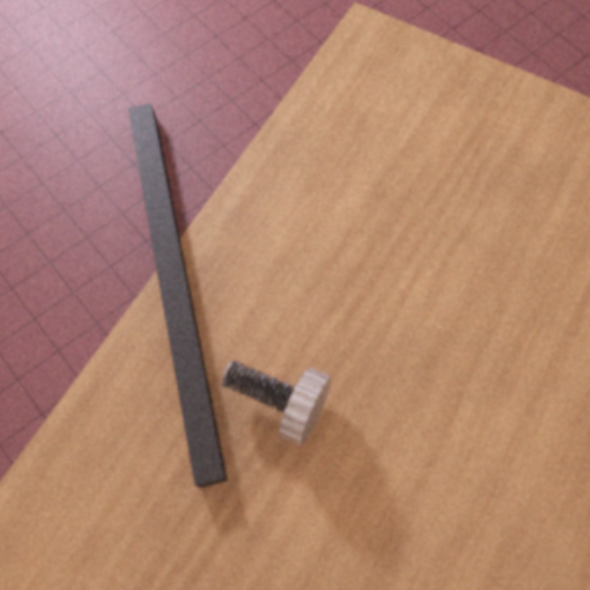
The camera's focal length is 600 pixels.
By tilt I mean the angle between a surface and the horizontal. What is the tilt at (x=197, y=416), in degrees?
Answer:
0°
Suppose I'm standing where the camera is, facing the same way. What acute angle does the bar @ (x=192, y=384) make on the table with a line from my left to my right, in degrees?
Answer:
77°
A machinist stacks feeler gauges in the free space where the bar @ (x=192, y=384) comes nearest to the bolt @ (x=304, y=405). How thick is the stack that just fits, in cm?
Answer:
1.0 cm
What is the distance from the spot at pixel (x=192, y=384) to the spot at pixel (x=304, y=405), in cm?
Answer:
6.9 cm
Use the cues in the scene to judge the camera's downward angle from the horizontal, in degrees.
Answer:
65°
